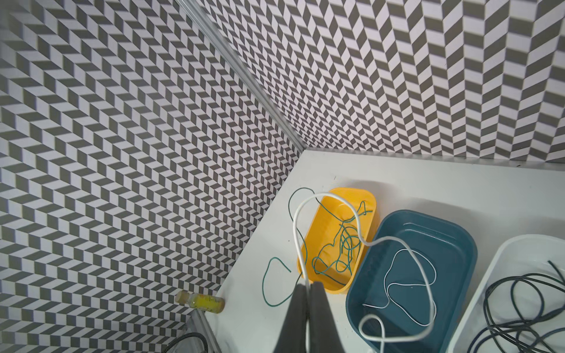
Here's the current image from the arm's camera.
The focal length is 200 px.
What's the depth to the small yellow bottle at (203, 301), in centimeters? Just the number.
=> 61.9
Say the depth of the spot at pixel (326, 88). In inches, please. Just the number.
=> 21.5
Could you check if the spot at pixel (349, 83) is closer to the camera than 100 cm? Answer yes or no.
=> yes
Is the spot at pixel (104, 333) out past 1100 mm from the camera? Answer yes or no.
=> no
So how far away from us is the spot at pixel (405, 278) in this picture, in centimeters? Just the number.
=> 40.9
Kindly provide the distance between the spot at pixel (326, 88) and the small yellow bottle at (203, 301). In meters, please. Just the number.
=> 0.714
